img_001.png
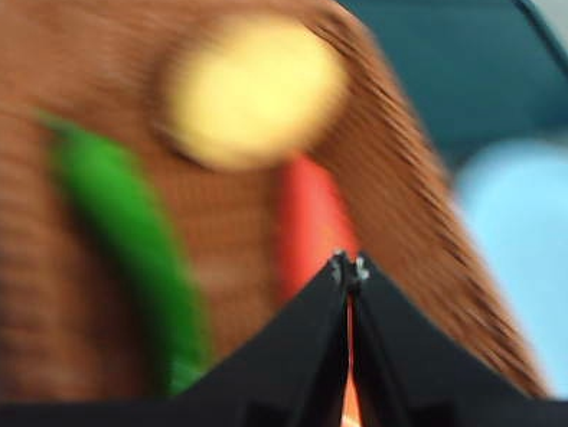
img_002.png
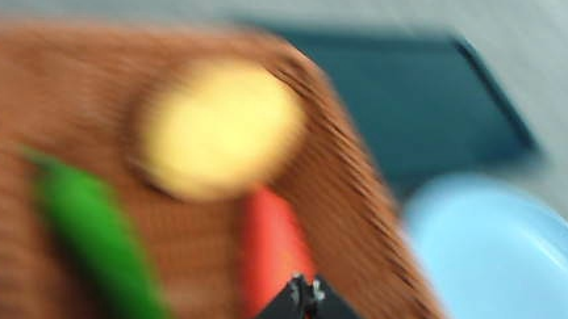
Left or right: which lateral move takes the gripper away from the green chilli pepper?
right
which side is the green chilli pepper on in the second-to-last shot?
left
